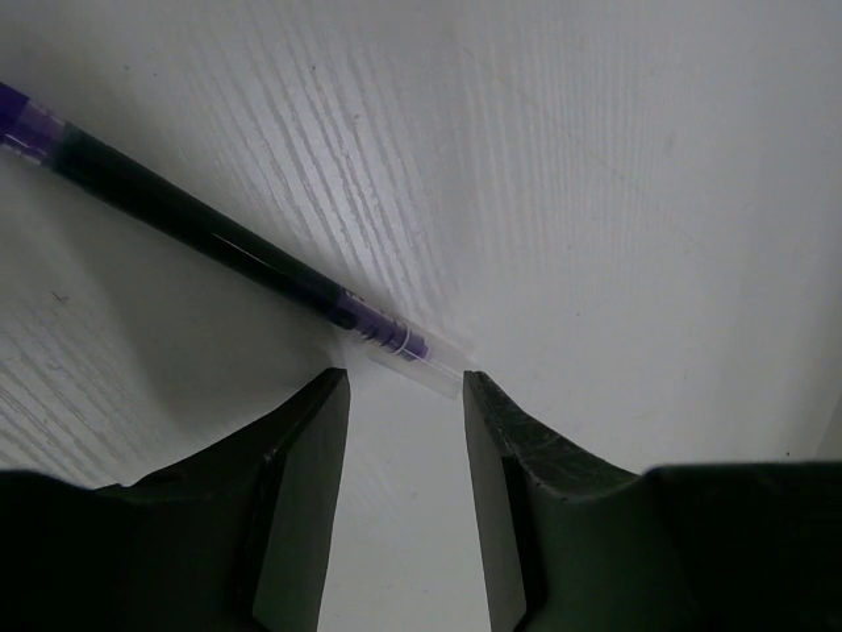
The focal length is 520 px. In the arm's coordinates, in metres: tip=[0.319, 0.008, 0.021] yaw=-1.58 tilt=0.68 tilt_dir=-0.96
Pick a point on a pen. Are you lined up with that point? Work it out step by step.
Pen: at (33, 132)
Where the gripper would land if lowered straight down: (383, 360)
Gap right in the image: about -0.067 m
Gap up in the image: about 0.074 m
Image right, in the arm's axes = (cos(yaw), sin(yaw)) = (cos(-1.58), sin(-1.58)) = (-0.009, -1.000)
Image up, in the arm's axes = (-sin(yaw), cos(yaw)) = (1.000, -0.009)
Move = gap right * image right + gap up * image up = -0.067 * (-0.009, -1.000) + 0.074 * (1.000, -0.009) = (0.075, 0.066) m
Target = tip + move = (0.319, 0.008) + (0.075, 0.066) = (0.394, 0.074) m
Distance to move = sqrt(0.075^2 + 0.066^2) = 0.100 m
Lined up (within 0.02 m)? 0.100 >= 0.02, so no
